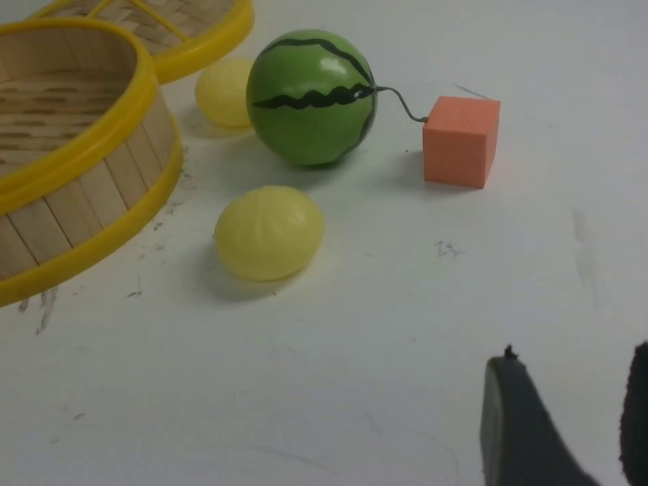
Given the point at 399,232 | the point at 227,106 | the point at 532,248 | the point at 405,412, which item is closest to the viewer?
the point at 405,412

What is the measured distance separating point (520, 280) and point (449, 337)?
0.156 ft

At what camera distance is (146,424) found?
0.878 feet

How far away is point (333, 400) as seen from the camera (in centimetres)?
26.1

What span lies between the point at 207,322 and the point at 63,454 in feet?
0.276

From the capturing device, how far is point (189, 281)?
32.6 cm

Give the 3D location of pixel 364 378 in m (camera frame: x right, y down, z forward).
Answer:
(0.018, 0.059, 0.266)

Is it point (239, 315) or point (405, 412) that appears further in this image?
point (239, 315)

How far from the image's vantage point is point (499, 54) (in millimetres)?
440

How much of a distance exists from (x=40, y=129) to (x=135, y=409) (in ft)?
0.735

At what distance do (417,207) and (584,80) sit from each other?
15.7 centimetres

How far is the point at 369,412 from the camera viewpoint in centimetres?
25.4

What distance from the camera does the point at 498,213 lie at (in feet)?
1.066

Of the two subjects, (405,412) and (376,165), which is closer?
(405,412)

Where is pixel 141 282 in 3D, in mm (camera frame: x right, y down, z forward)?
(-98, 21, 332)

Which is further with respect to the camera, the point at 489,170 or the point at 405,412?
the point at 489,170

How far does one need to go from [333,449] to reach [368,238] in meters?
0.120

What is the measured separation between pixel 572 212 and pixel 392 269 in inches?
3.88

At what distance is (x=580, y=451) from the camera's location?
0.751 feet

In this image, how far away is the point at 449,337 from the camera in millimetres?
274

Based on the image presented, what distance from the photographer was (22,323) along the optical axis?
12.75 inches

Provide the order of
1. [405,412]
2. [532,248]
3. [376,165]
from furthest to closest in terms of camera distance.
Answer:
[376,165] > [532,248] > [405,412]

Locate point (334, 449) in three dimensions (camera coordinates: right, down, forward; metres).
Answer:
(0.004, 0.083, 0.245)
